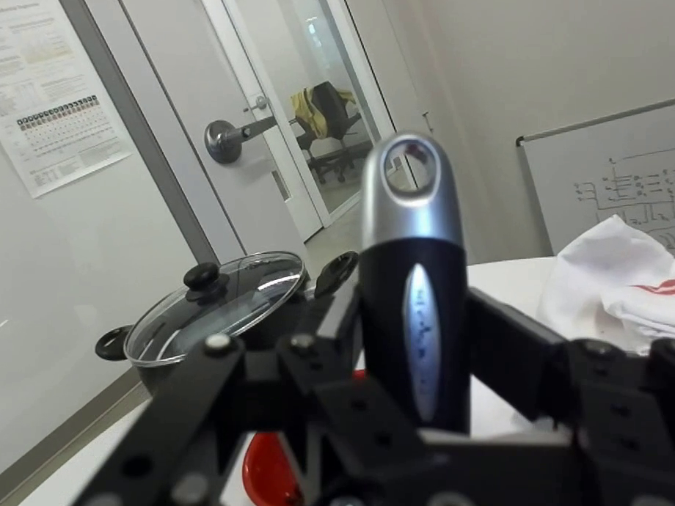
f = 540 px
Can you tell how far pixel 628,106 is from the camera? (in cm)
roughly 170.8 cm

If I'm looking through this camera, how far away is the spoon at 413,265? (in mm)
roughly 152 mm

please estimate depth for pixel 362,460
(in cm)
roughly 8.2 cm

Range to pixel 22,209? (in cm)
roughly 226.3 cm

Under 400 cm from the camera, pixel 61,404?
yes

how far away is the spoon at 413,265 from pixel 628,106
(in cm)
roughly 183.7 cm

